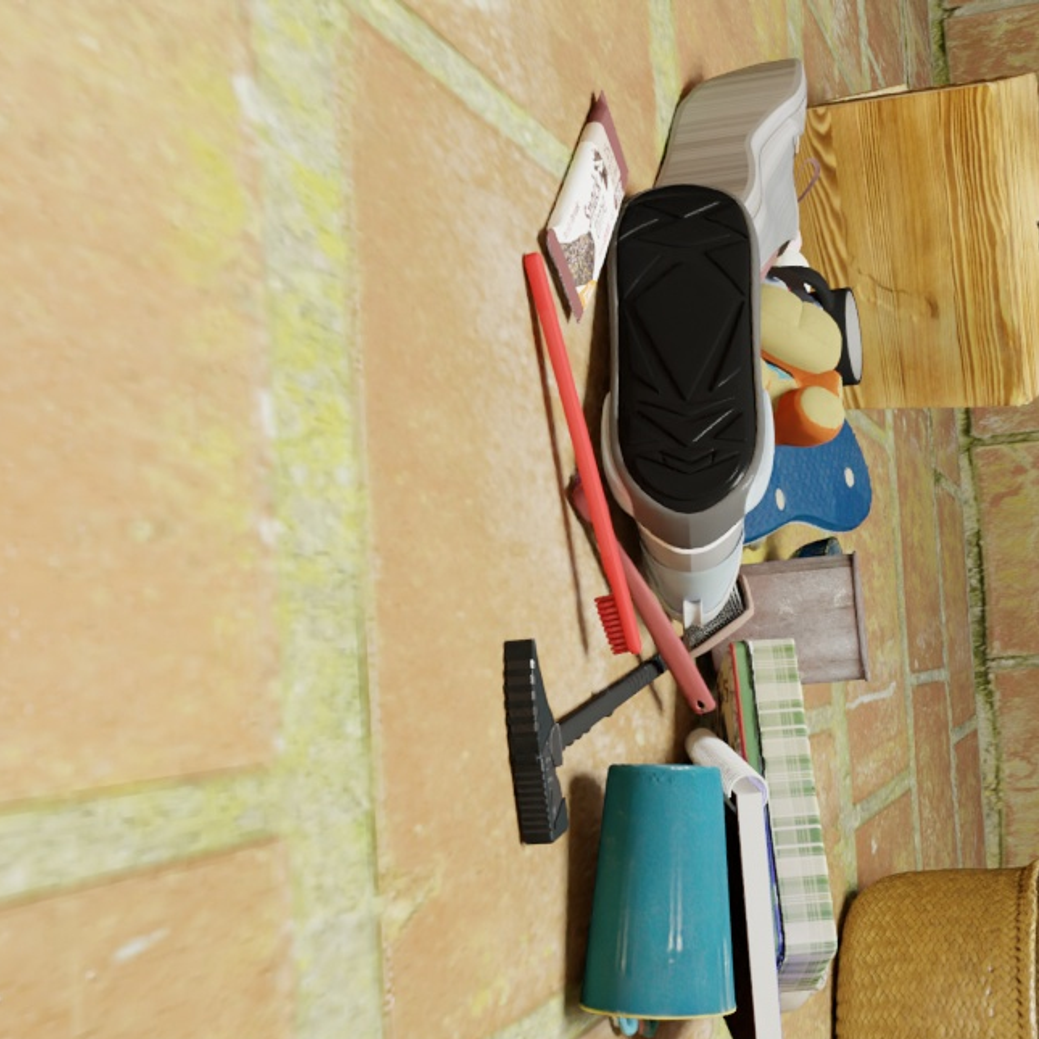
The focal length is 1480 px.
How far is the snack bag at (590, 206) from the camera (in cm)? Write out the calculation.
Edge pixels: (600, 93), (574, 321)
True size across the line of sight ≈ 12.9 cm
Apparent size = √((600 - 574)² + (321 - 93)²) = 229 px
Distance from the camera = focal length × true size / apparent size = 1480 × 12.9 / 229 = 83.4 cm
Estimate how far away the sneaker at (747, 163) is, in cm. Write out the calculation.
Edge pixels: (761, 63), (761, 277)
True size across the line of sight ≈ 14.9 cm
Apparent size = 277 - 63 = 214 px
Distance from the camera = focal length × true size / apparent size = 1480 × 14.9 / 214 = 103.0 cm
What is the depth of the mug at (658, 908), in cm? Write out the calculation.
Edge pixels: (659, 764), (658, 1020)
True size across the line of sight ≈ 12.9 cm
Apparent size = √((659 - 658)² + (1020 - 764)²) = 256 px
Distance from the camera = focal length × true size / apparent size = 1480 × 12.9 / 256 = 74.6 cm
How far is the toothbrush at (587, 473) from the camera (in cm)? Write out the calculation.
Edge pixels: (533, 253), (627, 653)
True size across the line of sight ≈ 21.2 cm
Apparent size = √((627 - 533)² + (653 - 253)²) = 411 px
Distance from the camera = focal length × true size / apparent size = 1480 × 21.2 / 411 = 76.3 cm
